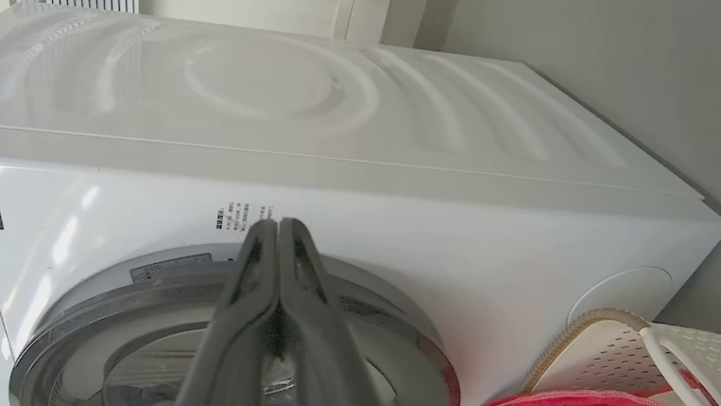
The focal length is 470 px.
Which is the more faraway one, the spot at (561, 79) or the spot at (574, 201)? spot at (561, 79)
Which is the more faraway one, the spot at (139, 5) or the spot at (295, 110)? spot at (139, 5)
Which is the more faraway one, the spot at (651, 315) or the spot at (48, 374)? spot at (651, 315)
Estimate the camera's range to the white washing machine at (227, 129). Give it in inches. Digits only. 17
